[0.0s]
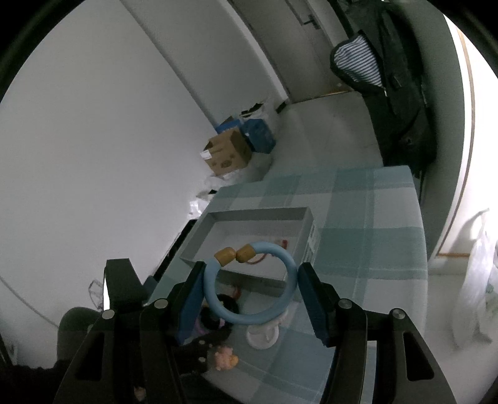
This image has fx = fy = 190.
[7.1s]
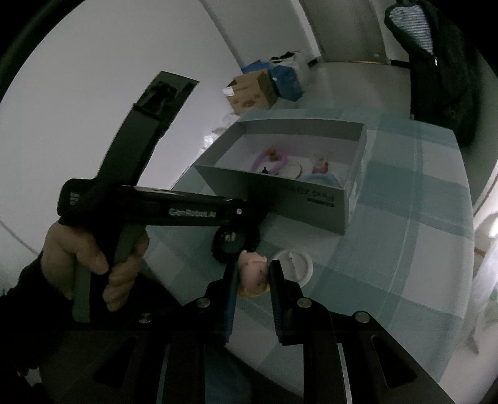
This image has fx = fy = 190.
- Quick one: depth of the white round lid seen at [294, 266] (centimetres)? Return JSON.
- {"answer_cm": 16.5}
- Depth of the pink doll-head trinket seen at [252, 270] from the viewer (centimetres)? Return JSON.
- {"answer_cm": 11.6}
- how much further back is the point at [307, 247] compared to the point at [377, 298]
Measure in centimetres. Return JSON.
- {"answer_cm": 5.4}
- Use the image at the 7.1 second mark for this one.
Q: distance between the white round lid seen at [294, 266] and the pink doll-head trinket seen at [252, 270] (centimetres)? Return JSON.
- {"answer_cm": 6.2}
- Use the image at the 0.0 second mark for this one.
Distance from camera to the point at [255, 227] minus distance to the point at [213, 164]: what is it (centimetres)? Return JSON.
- {"answer_cm": -94.5}
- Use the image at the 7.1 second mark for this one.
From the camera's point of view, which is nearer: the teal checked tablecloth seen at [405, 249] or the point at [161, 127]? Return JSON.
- {"answer": "point at [161, 127]"}
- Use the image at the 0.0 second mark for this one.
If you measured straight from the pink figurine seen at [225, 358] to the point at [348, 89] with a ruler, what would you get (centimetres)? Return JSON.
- {"answer_cm": 259.2}
